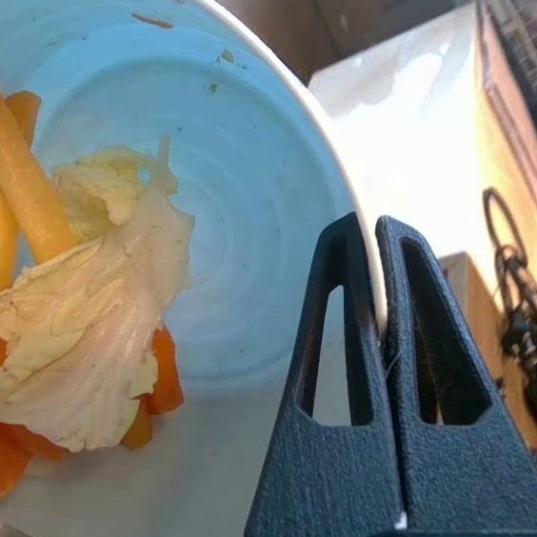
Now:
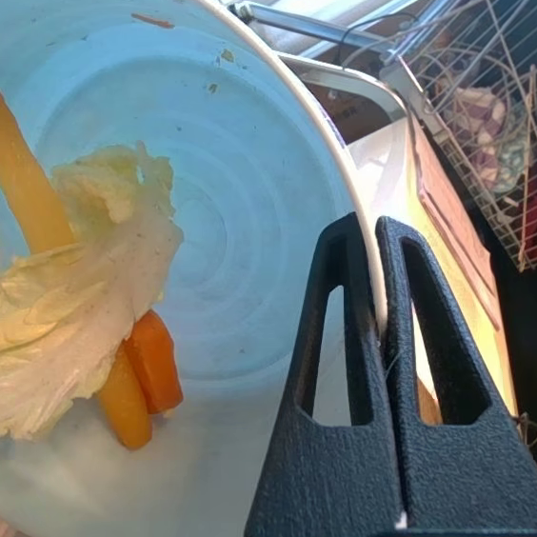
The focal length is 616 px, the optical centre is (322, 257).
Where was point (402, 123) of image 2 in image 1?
[468, 9]
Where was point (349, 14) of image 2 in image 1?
out of view
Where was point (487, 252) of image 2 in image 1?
out of view
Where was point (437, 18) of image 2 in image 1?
out of view
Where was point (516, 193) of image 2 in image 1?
out of view
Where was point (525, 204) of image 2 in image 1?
out of view
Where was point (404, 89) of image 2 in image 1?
out of view
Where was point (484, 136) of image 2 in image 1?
out of view
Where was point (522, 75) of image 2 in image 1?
out of view
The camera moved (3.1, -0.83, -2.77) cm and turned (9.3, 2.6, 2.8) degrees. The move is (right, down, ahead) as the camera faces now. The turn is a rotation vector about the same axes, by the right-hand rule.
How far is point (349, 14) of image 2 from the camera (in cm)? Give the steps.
In image 1: out of view, so can't triangulate
Depth ≈ 129.0 cm
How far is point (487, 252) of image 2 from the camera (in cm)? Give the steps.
In image 1: out of view, so can't triangulate
Depth ≈ 107.7 cm
